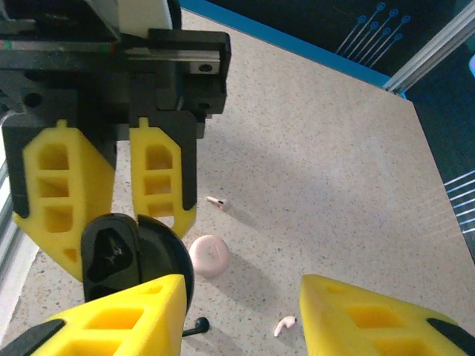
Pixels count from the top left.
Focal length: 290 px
The off-center distance of the black earbud @ x=202, y=324 from the gripper centerline is 40 mm left.
The pale pink round case @ x=209, y=255 lies roughly 250 mm from the fingertips.
The axial distance from the jaws to the black earbud @ x=202, y=324 is 142 mm.
In the gripper frame, the vertical correction needed to align with the black earbud @ x=202, y=324 is 204 mm down.
